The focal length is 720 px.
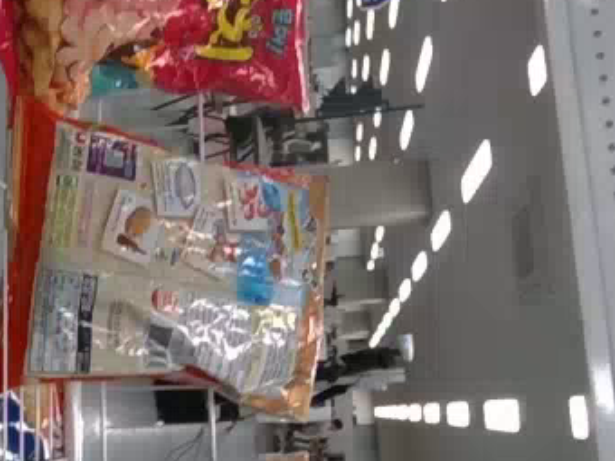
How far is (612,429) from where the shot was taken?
466 millimetres

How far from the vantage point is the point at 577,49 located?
20.62 inches

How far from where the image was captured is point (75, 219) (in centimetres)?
39.9

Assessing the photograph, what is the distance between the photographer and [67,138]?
40.9cm

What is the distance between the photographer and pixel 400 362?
4179mm

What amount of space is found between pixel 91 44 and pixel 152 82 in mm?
62

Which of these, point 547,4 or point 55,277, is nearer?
point 55,277

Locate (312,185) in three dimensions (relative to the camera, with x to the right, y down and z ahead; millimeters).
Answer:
(2, -31, 507)

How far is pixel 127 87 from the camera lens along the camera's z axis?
1.602ft

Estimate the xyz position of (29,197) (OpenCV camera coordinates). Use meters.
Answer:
(-0.162, -0.020, 0.403)

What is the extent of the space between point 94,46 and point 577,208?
327mm

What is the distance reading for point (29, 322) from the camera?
38.5cm

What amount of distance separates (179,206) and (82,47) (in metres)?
0.109

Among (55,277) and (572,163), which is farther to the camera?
(572,163)

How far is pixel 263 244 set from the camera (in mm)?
464

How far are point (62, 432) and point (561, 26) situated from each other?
1.467ft

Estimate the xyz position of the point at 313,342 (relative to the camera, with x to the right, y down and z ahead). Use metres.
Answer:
(0.004, 0.077, 0.486)

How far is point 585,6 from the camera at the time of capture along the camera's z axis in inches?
20.88

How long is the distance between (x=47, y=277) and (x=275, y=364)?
0.515ft

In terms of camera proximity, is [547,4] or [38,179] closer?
[38,179]
